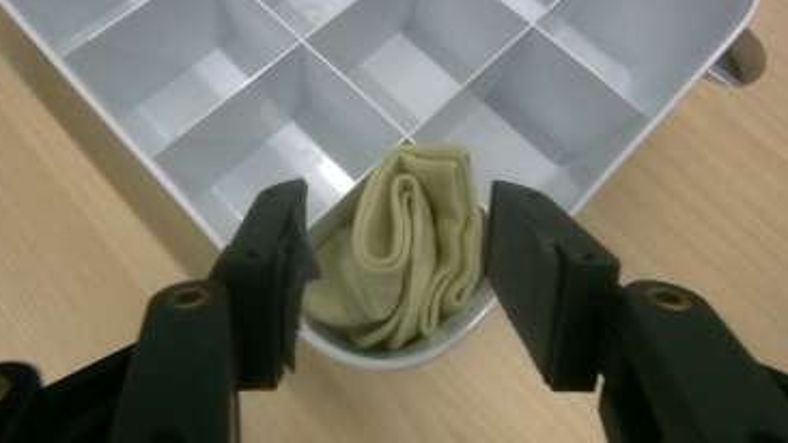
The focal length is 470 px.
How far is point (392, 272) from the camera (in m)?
0.149
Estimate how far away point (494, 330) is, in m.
0.213
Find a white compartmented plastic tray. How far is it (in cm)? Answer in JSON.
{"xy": [289, 39], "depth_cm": 20.5}
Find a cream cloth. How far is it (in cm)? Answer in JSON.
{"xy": [397, 261], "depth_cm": 15.1}
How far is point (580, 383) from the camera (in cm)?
7.4
